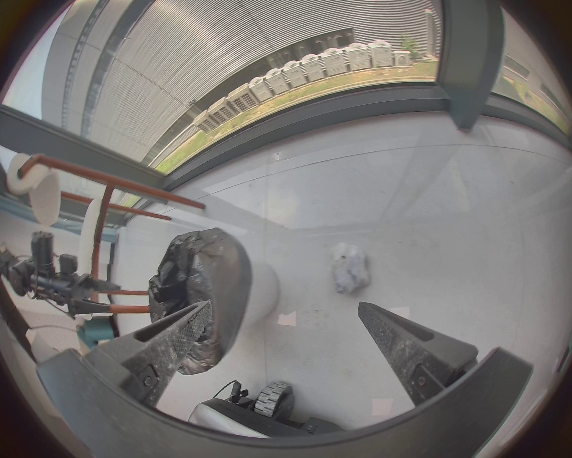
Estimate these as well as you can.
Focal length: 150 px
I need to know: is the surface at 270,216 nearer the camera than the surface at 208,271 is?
nope
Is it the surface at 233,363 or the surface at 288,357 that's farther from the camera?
surface at 233,363
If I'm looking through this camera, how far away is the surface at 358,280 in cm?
29.1
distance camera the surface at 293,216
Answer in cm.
42.3
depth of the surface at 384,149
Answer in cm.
34.4
